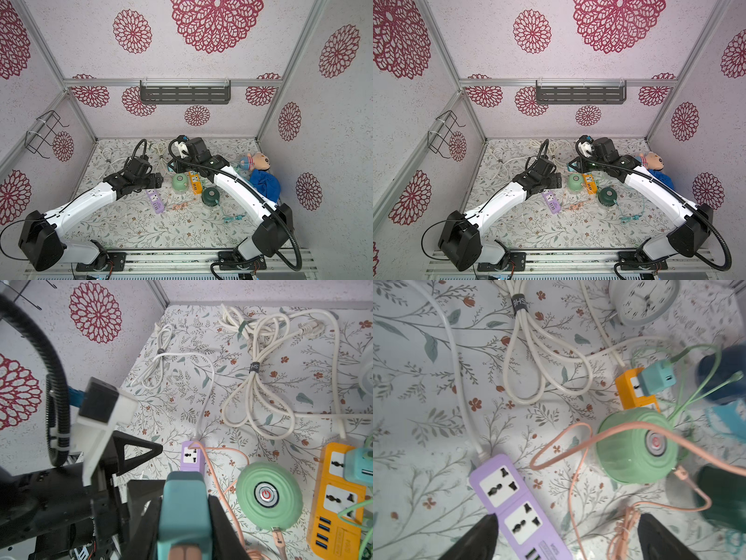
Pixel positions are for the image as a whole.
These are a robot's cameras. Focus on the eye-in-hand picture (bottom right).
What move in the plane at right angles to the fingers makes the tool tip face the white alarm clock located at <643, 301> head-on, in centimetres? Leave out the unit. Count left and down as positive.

(-11.6, -13.5)

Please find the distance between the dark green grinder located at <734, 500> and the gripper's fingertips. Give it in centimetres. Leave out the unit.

24.5

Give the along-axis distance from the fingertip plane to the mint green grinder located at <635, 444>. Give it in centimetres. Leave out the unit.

8.0

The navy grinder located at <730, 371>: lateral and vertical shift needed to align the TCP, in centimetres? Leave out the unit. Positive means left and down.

(-25.0, -4.1)

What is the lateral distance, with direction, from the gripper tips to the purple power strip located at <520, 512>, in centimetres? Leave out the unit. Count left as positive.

6.3

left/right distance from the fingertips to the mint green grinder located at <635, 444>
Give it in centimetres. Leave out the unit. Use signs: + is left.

-6.3

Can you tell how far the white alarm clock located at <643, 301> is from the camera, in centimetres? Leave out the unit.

27.6

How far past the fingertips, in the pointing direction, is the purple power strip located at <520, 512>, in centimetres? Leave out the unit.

7.6

